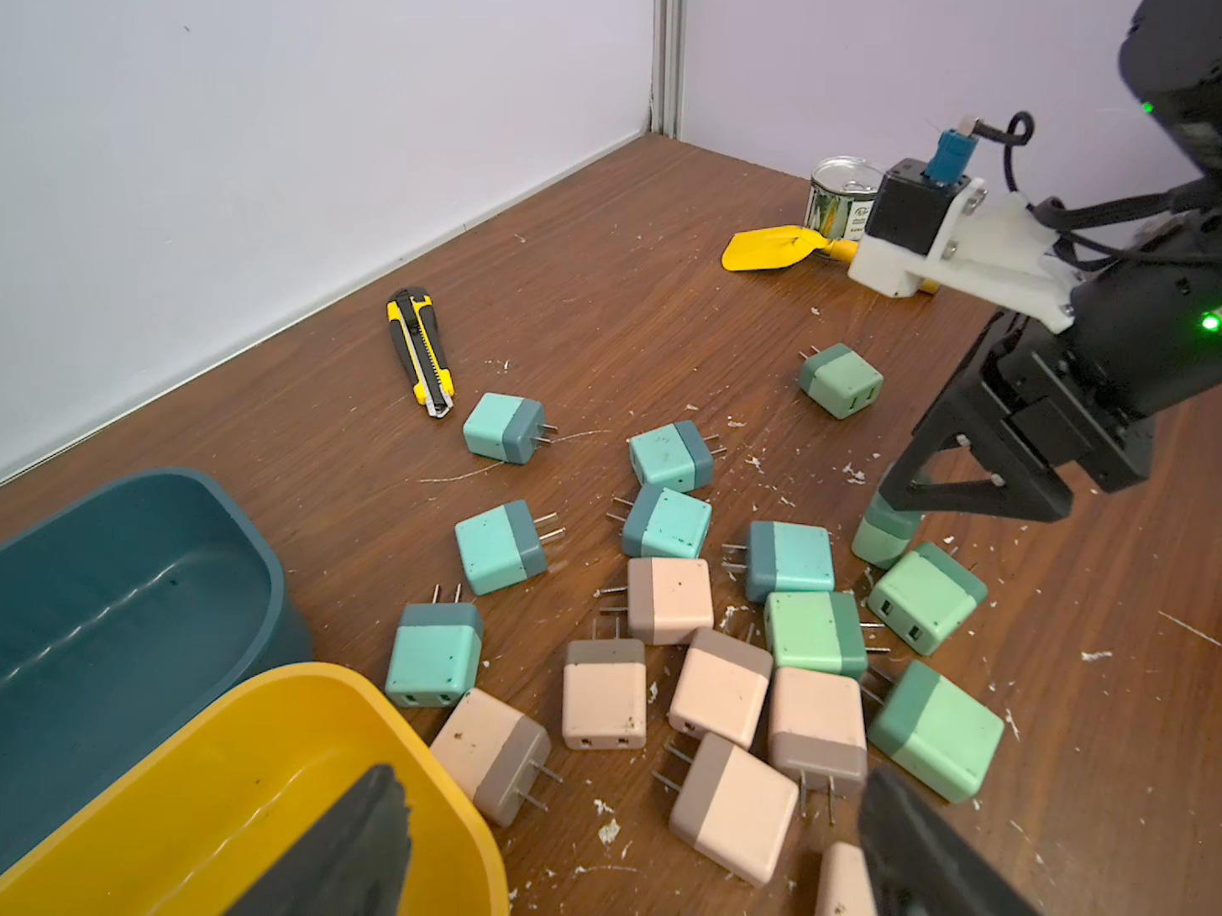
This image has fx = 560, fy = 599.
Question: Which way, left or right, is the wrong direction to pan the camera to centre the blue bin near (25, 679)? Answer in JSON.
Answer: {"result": "right"}

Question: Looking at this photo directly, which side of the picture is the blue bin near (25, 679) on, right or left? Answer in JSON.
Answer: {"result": "left"}

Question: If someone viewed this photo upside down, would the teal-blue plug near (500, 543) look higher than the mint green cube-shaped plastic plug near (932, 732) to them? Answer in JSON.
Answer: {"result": "no"}

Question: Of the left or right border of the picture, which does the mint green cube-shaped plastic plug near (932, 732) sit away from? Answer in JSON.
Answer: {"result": "left"}

